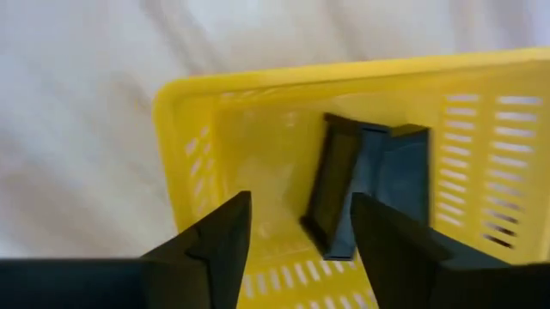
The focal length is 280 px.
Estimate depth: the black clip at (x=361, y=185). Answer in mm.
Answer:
126 millimeters
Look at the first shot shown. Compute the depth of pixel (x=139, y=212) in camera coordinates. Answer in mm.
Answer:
134 millimeters
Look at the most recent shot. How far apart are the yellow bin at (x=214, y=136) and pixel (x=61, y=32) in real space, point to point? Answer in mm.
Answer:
72 millimeters
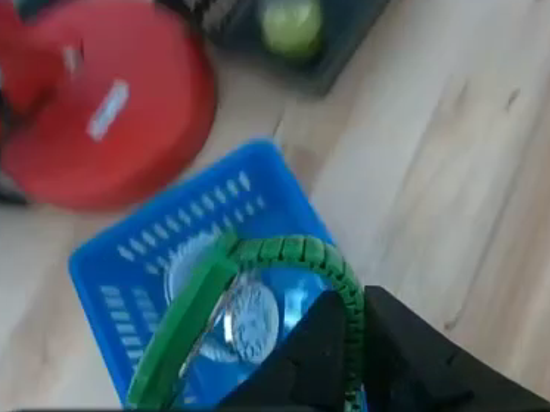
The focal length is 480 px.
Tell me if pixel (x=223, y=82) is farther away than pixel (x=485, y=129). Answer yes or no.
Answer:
Yes
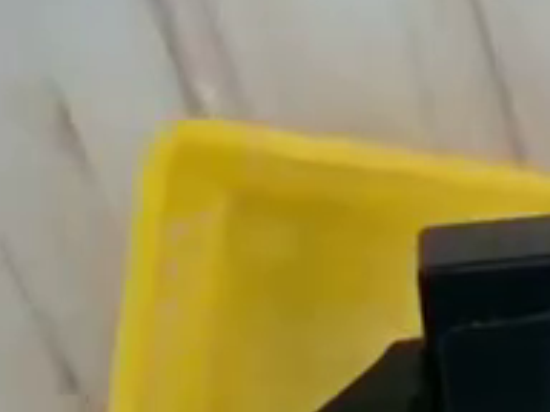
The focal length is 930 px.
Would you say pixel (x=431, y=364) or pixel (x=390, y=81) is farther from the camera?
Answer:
Pixel (x=390, y=81)
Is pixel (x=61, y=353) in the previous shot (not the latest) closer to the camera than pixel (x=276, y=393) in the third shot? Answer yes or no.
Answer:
No
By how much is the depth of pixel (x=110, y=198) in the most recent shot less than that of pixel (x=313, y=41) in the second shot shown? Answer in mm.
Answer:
61 millimeters
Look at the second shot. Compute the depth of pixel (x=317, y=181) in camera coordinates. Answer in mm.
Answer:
276 millimeters
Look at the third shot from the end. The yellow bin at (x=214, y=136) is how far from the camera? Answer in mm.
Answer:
132 millimeters
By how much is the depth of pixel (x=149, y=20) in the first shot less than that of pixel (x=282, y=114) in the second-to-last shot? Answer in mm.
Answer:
180 millimeters
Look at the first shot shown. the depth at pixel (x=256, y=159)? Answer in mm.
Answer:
140 millimeters
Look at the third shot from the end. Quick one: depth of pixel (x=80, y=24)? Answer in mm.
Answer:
110 millimeters
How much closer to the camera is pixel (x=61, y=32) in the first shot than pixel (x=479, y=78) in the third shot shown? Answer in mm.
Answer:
114 millimeters
